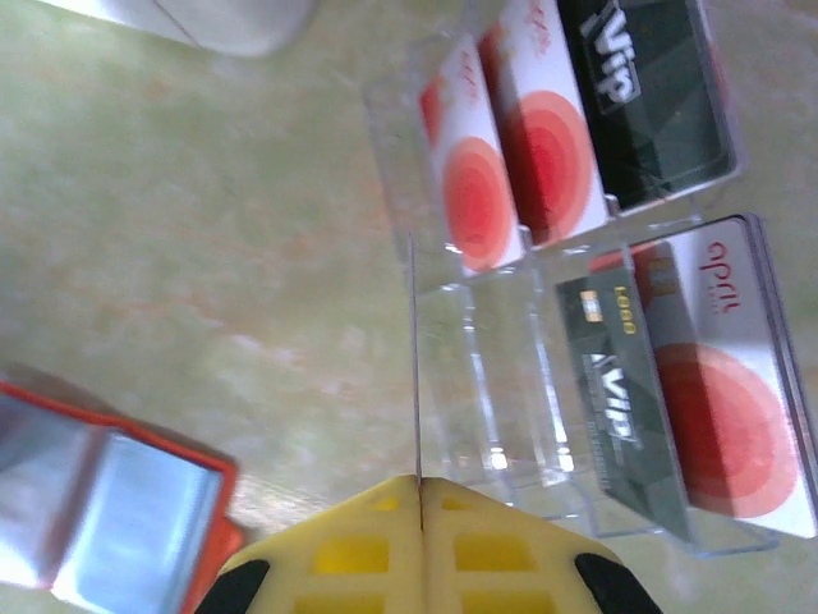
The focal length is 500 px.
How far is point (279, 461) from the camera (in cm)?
26.4
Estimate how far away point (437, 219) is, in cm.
25.3
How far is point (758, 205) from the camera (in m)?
0.234
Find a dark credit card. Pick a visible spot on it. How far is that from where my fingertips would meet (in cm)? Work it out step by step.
Where the fingertips would meet: pixel (421, 502), depth ≈ 9.3 cm
Dark credit card: pixel (611, 357), depth ≈ 17.0 cm
Forward = object depth - fingertip depth = 17.0 - 9.3 = 7.7 cm
Right of the fingertips ≈ 6.6 cm
Down from the fingertips ≈ -1.9 cm
Straight-line distance = √(forward² + right² + down²) = √(7.7² + 6.6² + (-1.9)²) = 10.3 cm
